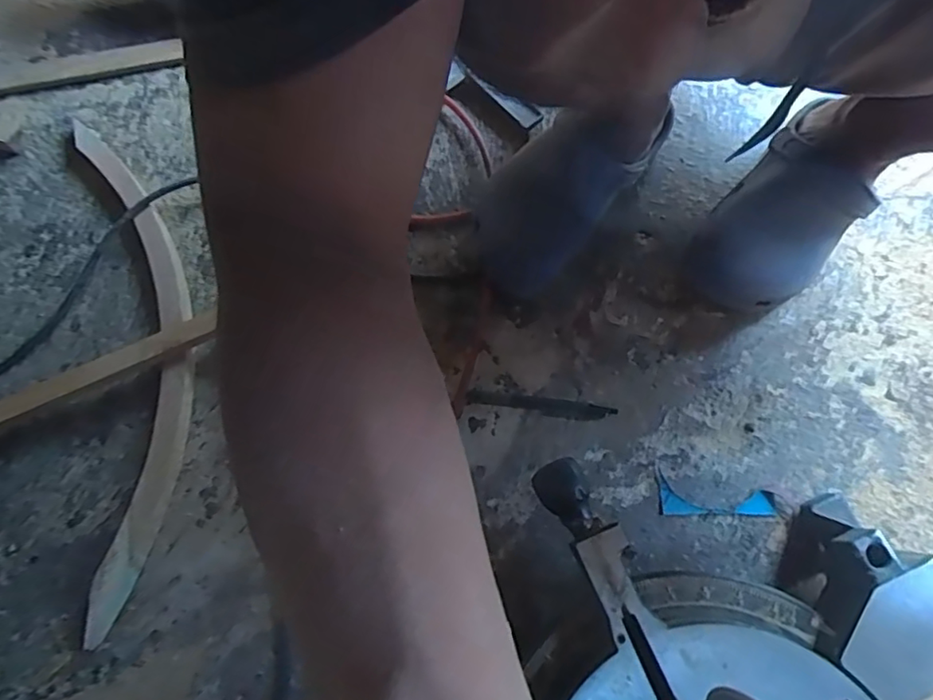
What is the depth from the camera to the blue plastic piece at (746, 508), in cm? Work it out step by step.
Edge pixels: (657, 489), (776, 515)
Physical span parallel to the image plane: about 10.9 cm
Span in the image = sqrt((776 - 657)^2 + (515 - 489)^2) = 122 px
Focal length: about 570 px
Distance = focal length * physical span / span in the image = 570 * 10.9 / 122 = 50.9 cm
